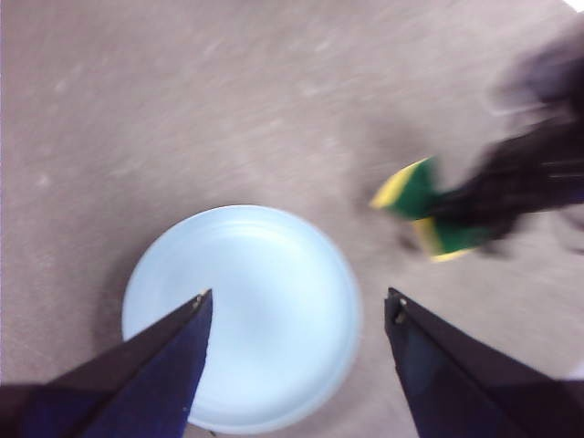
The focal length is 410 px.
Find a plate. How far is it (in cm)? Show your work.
Pixel: (285, 335)
Edge pixels: (176, 224), (318, 405)
Size in the image = √((318 - 176)² + (405 - 224)²) = 230 px
Physical size ≈ 20.3 cm
Distance from the camera = focal length × physical size / size in the image = 410 × 20.3 / 230 = 36.2 cm
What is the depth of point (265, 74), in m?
0.55
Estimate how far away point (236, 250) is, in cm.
40.8
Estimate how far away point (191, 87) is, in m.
0.52
